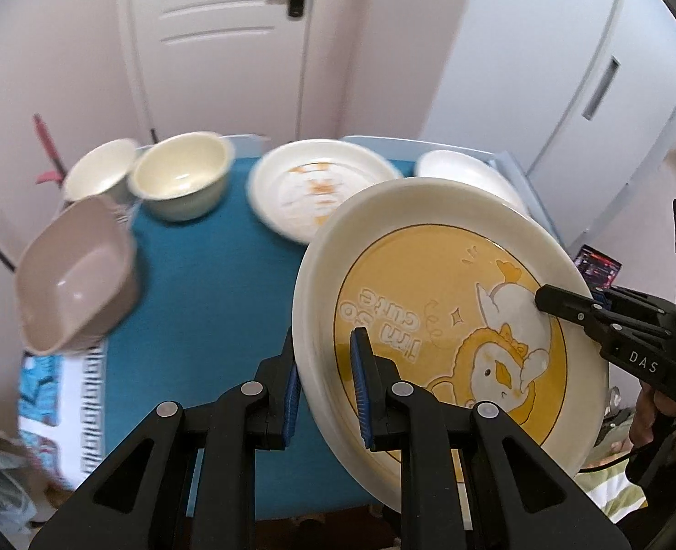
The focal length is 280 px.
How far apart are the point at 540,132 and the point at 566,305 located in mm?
569

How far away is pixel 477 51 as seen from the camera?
1.036 ft

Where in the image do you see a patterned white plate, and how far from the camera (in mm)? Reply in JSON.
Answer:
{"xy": [320, 185], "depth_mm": 325}

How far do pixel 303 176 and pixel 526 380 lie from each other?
312 mm

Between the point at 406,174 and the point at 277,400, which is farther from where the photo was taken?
the point at 406,174

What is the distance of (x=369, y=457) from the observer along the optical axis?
9.4 centimetres

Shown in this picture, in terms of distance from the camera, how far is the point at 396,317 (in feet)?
0.472

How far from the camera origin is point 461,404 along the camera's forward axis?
0.130 meters

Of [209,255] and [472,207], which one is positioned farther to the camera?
[209,255]

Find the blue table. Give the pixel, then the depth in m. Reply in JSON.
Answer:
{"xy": [201, 277], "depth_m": 0.243}

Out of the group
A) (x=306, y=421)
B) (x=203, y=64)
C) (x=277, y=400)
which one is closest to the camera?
(x=277, y=400)

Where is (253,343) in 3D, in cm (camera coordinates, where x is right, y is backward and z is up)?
(-7.0, -22.1, -5.7)

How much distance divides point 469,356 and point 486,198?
0.341ft

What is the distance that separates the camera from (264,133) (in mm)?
1160

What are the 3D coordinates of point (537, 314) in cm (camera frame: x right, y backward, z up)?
(13.5, -15.4, -2.7)

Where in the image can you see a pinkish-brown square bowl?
(78, 277)

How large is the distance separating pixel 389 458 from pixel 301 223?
9.42 inches

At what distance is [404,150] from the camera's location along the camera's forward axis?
14.52 inches

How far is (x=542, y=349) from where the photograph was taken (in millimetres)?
144

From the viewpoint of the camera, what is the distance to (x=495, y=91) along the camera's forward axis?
38.4cm
